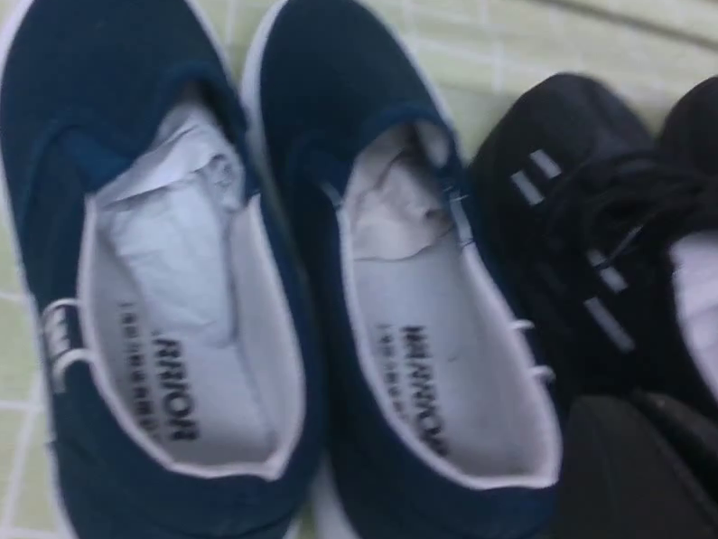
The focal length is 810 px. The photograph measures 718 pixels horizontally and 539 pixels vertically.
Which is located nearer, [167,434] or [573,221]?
[167,434]

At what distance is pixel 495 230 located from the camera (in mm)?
331

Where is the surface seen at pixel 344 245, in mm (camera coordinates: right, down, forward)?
(-4, -7, 248)

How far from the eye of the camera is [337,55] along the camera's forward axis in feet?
0.993

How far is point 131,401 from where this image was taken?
0.777 feet

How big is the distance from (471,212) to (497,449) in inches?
3.14

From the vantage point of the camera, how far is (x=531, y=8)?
1.616 ft

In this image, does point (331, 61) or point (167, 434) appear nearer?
point (167, 434)

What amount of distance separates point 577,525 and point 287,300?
0.129 m

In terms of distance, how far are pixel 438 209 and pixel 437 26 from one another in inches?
7.57

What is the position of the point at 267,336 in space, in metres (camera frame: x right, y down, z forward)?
(-0.026, 0.019, 0.234)

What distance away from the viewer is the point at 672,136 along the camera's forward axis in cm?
40.0

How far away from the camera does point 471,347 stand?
0.946 ft

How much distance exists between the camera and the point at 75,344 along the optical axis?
0.641 ft

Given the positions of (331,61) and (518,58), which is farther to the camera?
(518,58)

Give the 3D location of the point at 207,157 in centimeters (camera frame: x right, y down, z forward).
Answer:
(-4.8, -3.5, 25.4)

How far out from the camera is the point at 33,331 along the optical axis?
266mm

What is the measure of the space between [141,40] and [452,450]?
16.9cm

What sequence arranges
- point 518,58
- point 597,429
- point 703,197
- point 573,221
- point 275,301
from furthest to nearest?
point 518,58 > point 573,221 > point 703,197 > point 275,301 > point 597,429

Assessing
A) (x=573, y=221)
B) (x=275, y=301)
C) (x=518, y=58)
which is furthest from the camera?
(x=518, y=58)

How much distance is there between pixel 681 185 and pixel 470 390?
9.7 centimetres

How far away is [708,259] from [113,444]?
175mm

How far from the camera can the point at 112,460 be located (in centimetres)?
18.1
